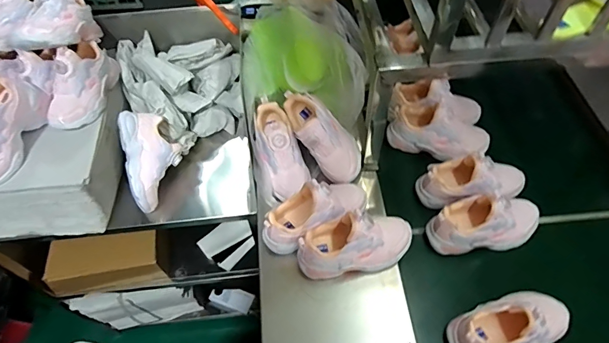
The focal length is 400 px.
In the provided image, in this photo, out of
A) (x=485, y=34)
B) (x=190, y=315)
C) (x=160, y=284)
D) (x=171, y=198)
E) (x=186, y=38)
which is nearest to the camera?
(x=485, y=34)

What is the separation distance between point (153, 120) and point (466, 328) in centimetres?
65.9

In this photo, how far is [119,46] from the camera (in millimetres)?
891

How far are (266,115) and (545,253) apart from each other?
0.598m

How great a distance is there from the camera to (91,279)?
99.6 cm

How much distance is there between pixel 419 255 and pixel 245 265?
0.530 metres

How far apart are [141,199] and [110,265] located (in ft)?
1.125

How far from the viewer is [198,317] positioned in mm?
1345

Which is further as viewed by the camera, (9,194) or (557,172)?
(557,172)

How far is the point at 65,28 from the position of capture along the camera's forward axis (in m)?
0.741

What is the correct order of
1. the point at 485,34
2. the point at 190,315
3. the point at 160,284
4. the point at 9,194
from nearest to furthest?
1. the point at 485,34
2. the point at 9,194
3. the point at 160,284
4. the point at 190,315

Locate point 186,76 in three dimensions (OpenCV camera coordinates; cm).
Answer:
(-25.2, -20.2, 84.8)

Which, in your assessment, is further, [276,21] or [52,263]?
[52,263]

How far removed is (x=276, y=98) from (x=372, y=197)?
10.71 inches

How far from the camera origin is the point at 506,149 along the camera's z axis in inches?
36.26

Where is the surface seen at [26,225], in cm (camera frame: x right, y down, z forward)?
(-53.1, 10.2, 75.9)

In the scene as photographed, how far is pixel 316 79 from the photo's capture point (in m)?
0.779

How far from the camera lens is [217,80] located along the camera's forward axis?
2.948 ft

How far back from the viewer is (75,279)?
3.222ft

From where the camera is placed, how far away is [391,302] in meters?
0.650

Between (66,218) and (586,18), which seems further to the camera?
(66,218)

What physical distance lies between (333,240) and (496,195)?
274mm

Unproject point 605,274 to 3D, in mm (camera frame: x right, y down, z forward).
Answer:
(558, 192, 738)
